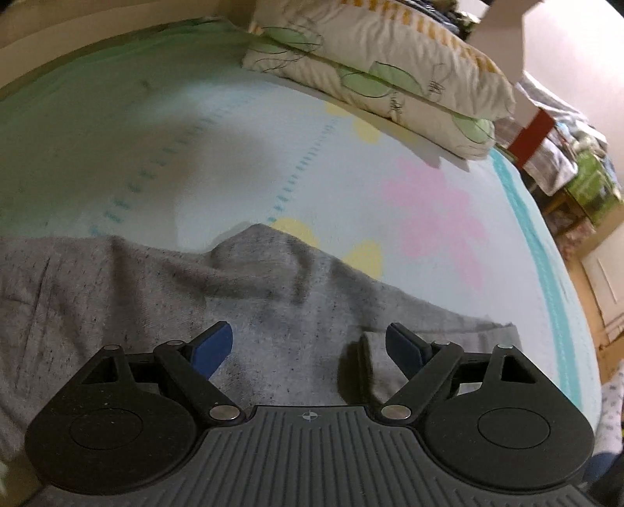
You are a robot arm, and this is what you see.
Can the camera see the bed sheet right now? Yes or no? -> yes
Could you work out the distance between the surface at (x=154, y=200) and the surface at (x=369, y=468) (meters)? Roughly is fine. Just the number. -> 0.30
